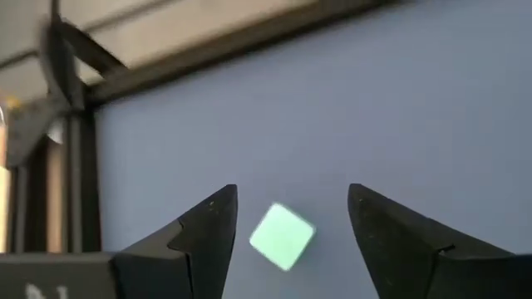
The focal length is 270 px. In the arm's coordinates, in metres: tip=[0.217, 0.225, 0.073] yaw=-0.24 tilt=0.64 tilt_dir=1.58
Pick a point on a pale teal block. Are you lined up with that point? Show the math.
Pale teal block: at (283, 237)
Spot straight below the gripper: (304, 209)
Gap right in the picture: about -0.012 m
Gap up in the picture: about -0.017 m
Picture right, in the arm's axes = (cos(yaw), sin(yaw)) = (cos(-0.24), sin(-0.24)) = (0.971, -0.238)
Picture up, in the arm's axes = (-sin(yaw), cos(yaw)) = (0.238, 0.971)
Move = gap right * picture right + gap up * picture up = -0.012 * (0.971, -0.238) + (-0.017) * (0.238, 0.971) = (-0.016, -0.014) m
New position = tip + move = (0.217, 0.225) + (-0.016, -0.014) = (0.201, 0.211) m
Distance to move = sqrt((-0.016)^2 + (-0.014)^2) = 0.021 m
Lined up (within 0.02 m)? 0.021 >= 0.02, so no
